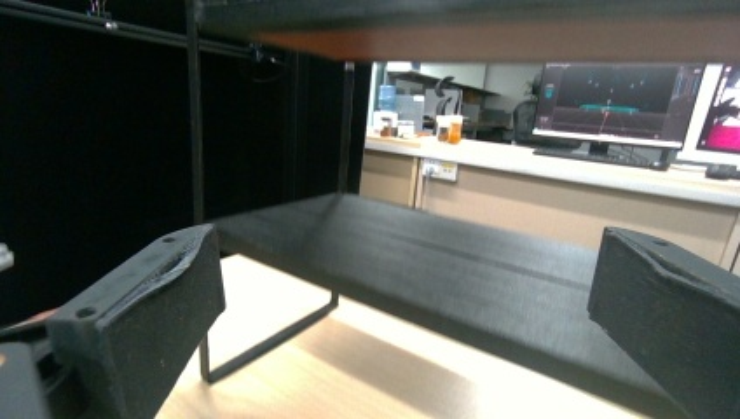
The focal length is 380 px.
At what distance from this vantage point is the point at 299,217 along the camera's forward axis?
0.34 metres

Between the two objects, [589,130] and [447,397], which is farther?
[589,130]

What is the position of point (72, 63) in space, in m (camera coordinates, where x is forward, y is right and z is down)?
(1.018, -0.803, -0.394)

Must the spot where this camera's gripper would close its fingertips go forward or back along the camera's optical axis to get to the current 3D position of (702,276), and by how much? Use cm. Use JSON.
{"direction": "back", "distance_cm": 4.3}

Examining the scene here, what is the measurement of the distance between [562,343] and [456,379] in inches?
8.89

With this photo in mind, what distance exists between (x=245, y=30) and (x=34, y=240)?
1.14 metres

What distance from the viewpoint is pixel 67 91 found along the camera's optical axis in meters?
1.02

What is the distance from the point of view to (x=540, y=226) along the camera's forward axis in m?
1.62

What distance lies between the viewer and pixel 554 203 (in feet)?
5.15

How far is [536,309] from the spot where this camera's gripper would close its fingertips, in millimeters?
148

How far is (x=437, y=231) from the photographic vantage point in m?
0.34

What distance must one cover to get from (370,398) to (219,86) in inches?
53.78

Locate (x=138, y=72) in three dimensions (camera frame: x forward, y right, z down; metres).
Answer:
(1.169, -0.716, -0.426)

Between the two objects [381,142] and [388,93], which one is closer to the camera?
[381,142]

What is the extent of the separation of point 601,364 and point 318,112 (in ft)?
4.94

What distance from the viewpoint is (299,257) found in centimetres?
26.1

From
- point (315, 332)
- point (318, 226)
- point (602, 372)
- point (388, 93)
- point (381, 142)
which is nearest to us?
point (602, 372)

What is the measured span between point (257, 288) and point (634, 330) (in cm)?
51.6

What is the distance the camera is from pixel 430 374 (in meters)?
0.39

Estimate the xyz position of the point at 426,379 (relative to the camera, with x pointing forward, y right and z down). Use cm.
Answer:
(38.3, 5.8, 17.2)

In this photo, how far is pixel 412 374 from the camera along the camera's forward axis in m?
0.39

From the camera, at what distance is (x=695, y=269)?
0.236 feet

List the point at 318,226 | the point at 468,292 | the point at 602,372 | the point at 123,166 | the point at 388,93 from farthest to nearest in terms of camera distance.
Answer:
the point at 388,93 → the point at 123,166 → the point at 318,226 → the point at 468,292 → the point at 602,372

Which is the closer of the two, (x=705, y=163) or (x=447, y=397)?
(x=447, y=397)

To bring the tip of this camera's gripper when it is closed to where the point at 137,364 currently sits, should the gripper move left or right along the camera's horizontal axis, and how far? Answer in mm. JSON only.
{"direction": "left", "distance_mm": 47}

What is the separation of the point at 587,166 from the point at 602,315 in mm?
1650

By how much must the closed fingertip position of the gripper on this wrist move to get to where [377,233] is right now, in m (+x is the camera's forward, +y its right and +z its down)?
(0.210, -0.002, 0.013)
